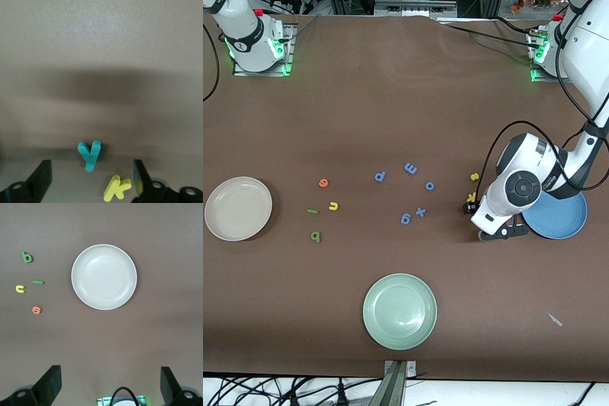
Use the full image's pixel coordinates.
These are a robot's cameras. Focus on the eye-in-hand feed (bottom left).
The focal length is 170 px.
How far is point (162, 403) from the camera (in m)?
0.69
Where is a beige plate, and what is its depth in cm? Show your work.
Pixel: (104, 276)
Opposite edges: (71, 277), (137, 277)
Size in pixels = 137 - 71 = 66 px
True size ≈ 19.9 cm
Depth = focal length * true size / size in pixels = 170 * 19.9 / 66 = 51.3 cm
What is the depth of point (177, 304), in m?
0.57
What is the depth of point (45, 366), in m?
0.63
